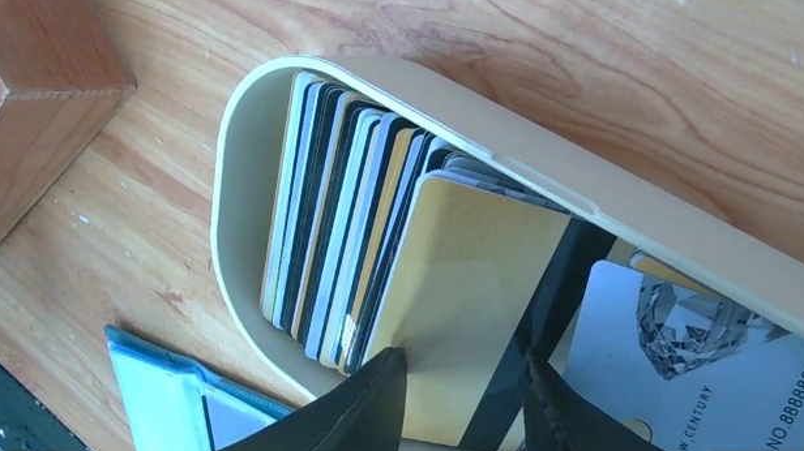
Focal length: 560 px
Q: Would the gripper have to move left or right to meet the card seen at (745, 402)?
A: Confirmed: right.
